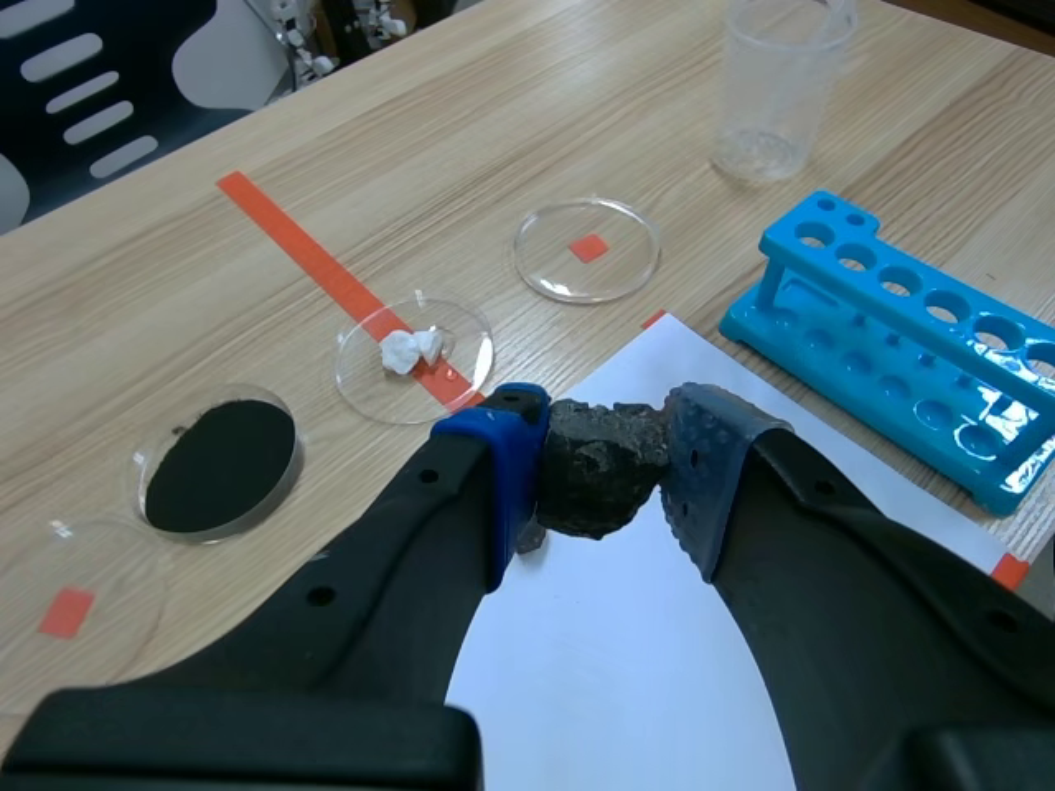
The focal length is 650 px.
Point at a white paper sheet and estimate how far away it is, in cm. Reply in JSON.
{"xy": [605, 674], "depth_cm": 26.8}
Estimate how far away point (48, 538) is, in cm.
31.9
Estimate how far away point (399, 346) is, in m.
0.356
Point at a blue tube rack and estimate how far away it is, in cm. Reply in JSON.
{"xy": [848, 341], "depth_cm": 33.7}
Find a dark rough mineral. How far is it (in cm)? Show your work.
Pixel: (605, 460)
Endpoints: (597, 538), (609, 408)
Size in the image = sqrt((609 - 597)^2 + (538 - 408)^2) = 131 px
Real size: about 3.1 cm
Distance from the camera = focal length * real size / size in the image = 650 * 3.1 / 131 = 15.4 cm
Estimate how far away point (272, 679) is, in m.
0.064
